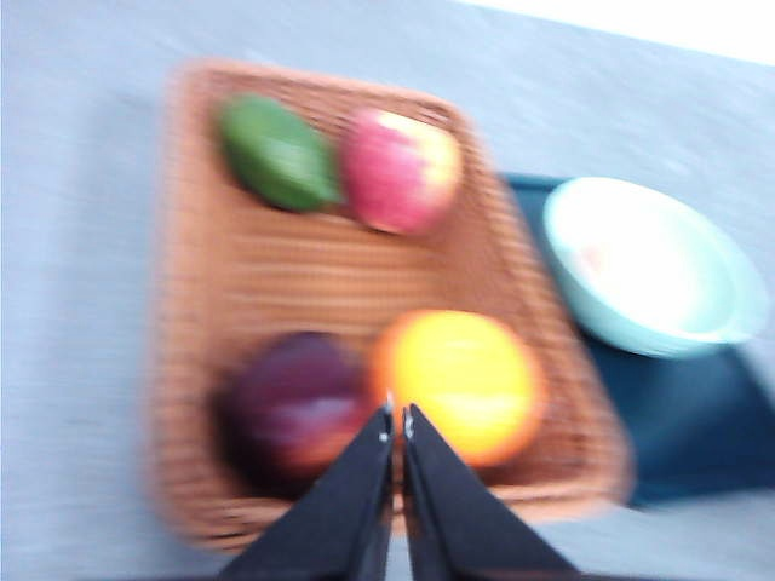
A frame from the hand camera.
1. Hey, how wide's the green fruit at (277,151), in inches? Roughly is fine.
2 inches
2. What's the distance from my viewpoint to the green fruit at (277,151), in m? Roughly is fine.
0.33 meters
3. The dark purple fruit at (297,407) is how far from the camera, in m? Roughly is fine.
0.22 meters
